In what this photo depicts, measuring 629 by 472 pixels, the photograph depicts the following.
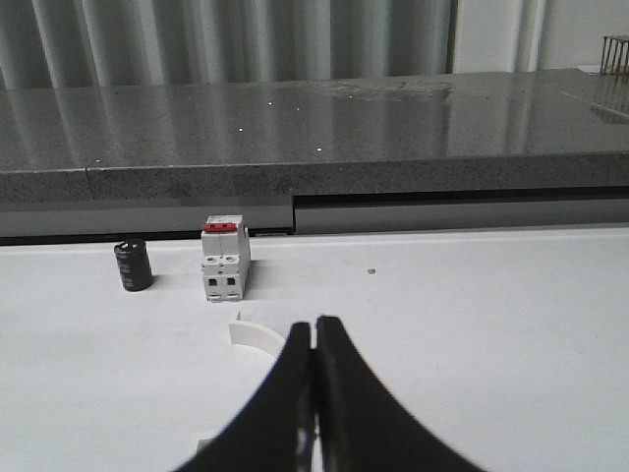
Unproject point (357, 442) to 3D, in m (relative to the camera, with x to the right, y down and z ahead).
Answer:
(0.006, 0.030, 0.067)

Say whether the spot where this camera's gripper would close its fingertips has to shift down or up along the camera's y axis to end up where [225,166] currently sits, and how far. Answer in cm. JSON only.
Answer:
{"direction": "up", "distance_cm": 9.7}

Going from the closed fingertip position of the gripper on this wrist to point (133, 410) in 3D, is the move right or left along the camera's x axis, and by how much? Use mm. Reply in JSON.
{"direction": "left", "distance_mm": 131}

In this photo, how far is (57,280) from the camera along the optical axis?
0.523 meters

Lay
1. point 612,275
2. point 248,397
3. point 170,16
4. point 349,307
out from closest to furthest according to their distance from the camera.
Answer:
1. point 248,397
2. point 349,307
3. point 612,275
4. point 170,16

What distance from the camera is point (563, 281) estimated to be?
48.1cm

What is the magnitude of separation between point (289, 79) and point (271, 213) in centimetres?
78.9

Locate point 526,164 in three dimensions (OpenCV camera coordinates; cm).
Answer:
(23.8, -6.6, 53.9)

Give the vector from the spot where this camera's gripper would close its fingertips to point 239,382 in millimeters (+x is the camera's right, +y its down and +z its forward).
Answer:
(-58, 89, 257)

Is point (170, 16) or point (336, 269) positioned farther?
point (170, 16)

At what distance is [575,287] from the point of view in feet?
1.547

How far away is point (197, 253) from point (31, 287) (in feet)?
0.563

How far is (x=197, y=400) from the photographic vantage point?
1.174 feet

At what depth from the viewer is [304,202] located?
1.941 ft

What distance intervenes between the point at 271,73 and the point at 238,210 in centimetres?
74.9

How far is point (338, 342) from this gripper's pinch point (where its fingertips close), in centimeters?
1.9

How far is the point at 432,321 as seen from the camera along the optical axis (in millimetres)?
432

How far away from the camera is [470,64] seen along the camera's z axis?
117.5cm

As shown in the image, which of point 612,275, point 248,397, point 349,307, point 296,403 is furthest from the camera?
point 612,275

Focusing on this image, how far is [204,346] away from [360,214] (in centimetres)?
25.7

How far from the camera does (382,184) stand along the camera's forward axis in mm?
552

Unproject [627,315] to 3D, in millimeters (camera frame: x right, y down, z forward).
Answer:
(279, 80, 430)

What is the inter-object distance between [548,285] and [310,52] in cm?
94.7

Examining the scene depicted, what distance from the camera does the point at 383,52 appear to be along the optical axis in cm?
120.6

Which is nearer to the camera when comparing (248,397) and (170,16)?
(248,397)

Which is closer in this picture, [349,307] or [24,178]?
[349,307]

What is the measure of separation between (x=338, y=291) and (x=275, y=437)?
41.5 centimetres
